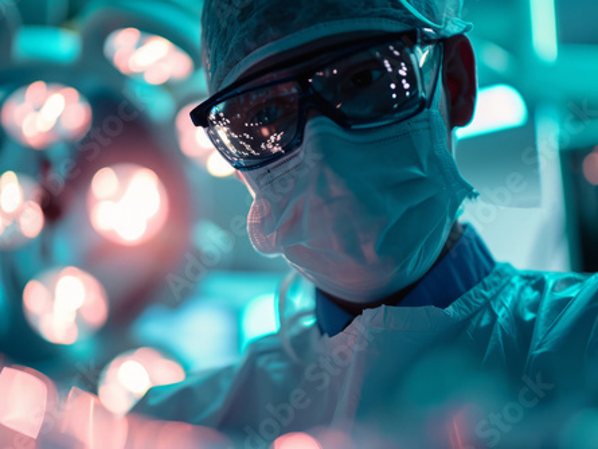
How wide is the glasses lens seen at column 372, row 85 where the fingers would close on it? Maybe 6.3 centimetres.
Measure longest side of the glasses frame seen at column 313, row 96. It measures roughly 15.0 centimetres.
